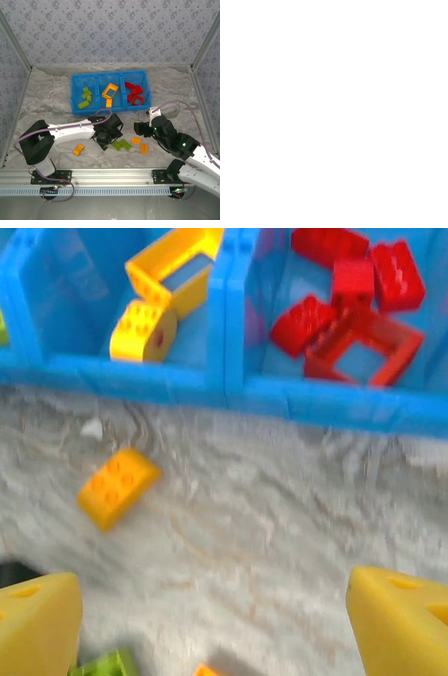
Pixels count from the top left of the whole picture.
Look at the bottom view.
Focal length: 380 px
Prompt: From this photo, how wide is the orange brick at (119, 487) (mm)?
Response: Maybe 36 millimetres.

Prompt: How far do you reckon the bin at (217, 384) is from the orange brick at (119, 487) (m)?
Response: approx 0.103 metres

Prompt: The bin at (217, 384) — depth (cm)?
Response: Approximately 24.8 centimetres.

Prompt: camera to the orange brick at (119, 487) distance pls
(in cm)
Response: That's 27.0 centimetres.

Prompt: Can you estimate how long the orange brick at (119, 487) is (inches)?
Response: around 2.3 inches

